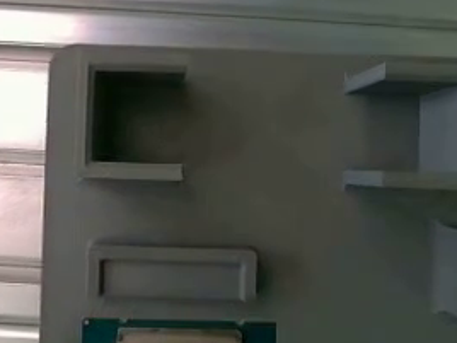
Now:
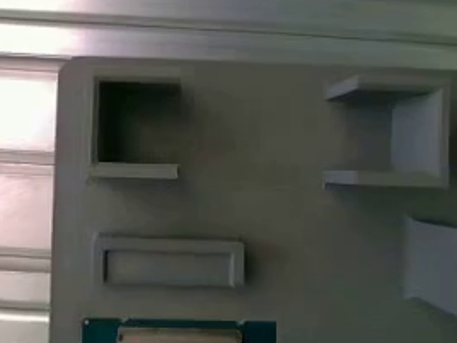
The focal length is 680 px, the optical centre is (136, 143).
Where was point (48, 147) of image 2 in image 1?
[39, 145]
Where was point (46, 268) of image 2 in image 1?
[36, 279]
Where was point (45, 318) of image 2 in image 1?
[34, 333]
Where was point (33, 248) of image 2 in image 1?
[21, 256]
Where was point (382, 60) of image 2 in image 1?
[407, 49]
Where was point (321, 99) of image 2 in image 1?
[341, 92]
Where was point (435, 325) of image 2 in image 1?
out of view
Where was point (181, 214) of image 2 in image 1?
[186, 219]
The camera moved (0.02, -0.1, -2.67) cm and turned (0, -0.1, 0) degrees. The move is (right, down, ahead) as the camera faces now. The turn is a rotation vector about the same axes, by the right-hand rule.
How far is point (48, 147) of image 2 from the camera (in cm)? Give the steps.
Match in image 1: (39, 145)
Lens distortion: small
Corrected for the turn = (39, 145) rotated by (0, 0.1, 0) degrees = (40, 145)
Shift in x = 40 - 48 = -8 px, too small to triangulate
Depth by eye ~ 28.0 cm
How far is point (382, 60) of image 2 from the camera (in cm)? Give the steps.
Match in image 1: (407, 49)
Lens distortion: small
Corrected for the turn = (407, 49) rotated by (0, 0.1, 0) degrees = (408, 49)
Shift in x = 408 - 382 = 26 px
Pixels from centre = 408 - 136 = 272 px
Depth = (focal length * move right - pixels from centre * move ahead) / shift = (680 * 0.02 - 272 * (-2.67)) / 26 = (13.6 - (-726.24)) / 26 = 739.84 / 26 = 28.5 cm
